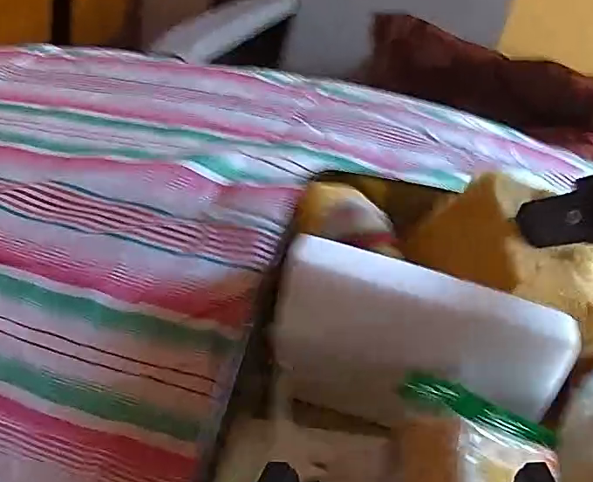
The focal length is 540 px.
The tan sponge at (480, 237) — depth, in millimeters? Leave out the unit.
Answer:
182
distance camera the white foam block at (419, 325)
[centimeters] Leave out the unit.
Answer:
15.2
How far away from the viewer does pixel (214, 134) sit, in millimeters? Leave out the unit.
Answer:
375
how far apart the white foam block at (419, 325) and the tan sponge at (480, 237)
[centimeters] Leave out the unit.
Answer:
4.9
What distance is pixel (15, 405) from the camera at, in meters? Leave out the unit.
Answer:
0.182
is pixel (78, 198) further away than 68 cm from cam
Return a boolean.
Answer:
false
